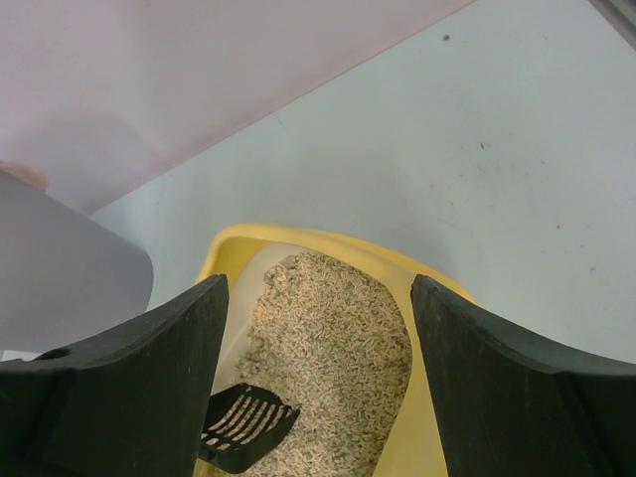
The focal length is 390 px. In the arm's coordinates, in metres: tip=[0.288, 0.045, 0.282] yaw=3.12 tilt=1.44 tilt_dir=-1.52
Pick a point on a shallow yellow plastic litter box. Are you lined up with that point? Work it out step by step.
Shallow yellow plastic litter box: at (288, 236)
Spot straight below the gripper: (466, 389)
Offset right in the picture ≈ -0.100 m
Offset up in the picture ≈ 0.115 m
Picture right, in the arm's axes = (cos(yaw), sin(yaw)) = (cos(3.12), sin(3.12)) = (-1.000, 0.022)
Picture up, in the arm's axes = (-sin(yaw), cos(yaw)) = (-0.022, -1.000)
Move = offset right × picture right + offset up × picture up = -0.100 × (-1.000, 0.022) + 0.115 × (-0.022, -1.000) = (0.097, -0.117) m
Target = tip + move = (0.288, 0.045) + (0.097, -0.117) = (0.385, -0.072) m
Distance to move = √(0.097² + (-0.117)²) = 0.152 m
Lined up (within 0.02 m)? 0.152 ≥ 0.02, so no
